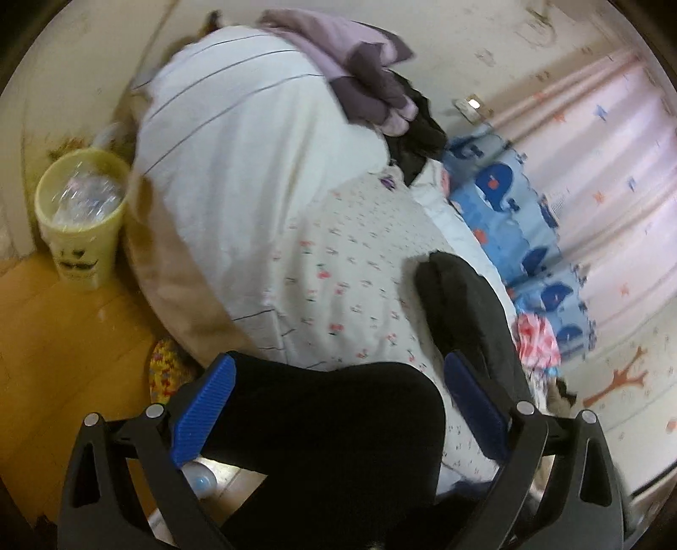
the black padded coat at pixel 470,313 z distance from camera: 324 mm
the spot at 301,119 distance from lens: 270 mm
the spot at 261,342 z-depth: 324 mm
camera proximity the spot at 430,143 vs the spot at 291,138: the spot at 291,138
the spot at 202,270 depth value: 307 mm
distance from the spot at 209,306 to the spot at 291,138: 274 mm
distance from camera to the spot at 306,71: 259 mm
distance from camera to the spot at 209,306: 374 mm
